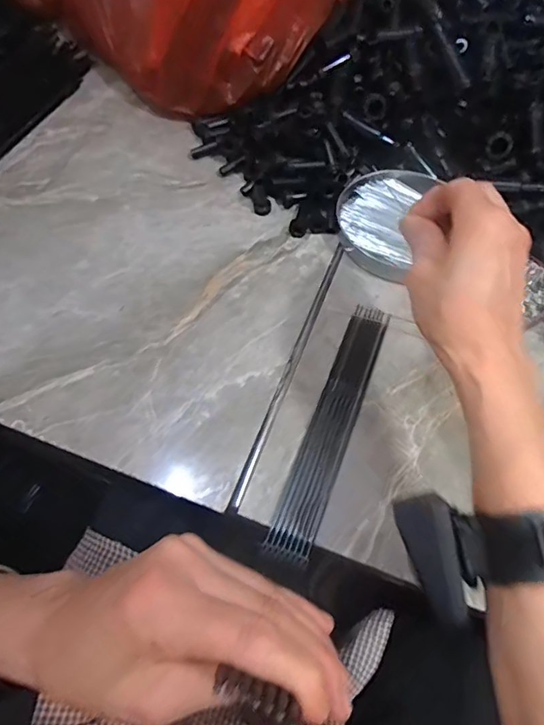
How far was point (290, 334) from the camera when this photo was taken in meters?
0.460

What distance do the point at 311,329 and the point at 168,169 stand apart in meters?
0.240

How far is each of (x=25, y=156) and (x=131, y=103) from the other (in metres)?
0.131

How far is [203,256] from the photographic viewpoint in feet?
1.616

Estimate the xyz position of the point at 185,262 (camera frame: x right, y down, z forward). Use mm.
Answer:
(-83, -95, 489)

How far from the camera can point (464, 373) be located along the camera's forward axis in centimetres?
27.8

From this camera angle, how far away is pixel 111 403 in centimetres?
43.3

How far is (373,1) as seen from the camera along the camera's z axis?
0.537 m

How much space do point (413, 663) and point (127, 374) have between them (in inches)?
15.20

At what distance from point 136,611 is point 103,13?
0.600m

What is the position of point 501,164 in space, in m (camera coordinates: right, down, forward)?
(0.218, -0.187, 0.479)

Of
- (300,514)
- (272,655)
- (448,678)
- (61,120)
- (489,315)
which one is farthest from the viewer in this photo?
(61,120)

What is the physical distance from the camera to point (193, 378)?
1.459ft

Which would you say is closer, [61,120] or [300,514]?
[300,514]

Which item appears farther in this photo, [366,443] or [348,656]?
[348,656]

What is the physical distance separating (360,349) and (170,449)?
0.611ft

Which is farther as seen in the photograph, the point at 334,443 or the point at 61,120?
the point at 61,120

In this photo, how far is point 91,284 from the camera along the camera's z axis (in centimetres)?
48.6

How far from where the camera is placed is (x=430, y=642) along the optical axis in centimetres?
47.5

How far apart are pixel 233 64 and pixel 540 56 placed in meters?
0.293

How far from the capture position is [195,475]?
40.9 centimetres

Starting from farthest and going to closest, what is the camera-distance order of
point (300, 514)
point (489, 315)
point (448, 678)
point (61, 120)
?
point (61, 120)
point (448, 678)
point (300, 514)
point (489, 315)

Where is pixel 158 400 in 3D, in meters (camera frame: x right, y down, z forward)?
(-0.098, 0.033, 0.436)
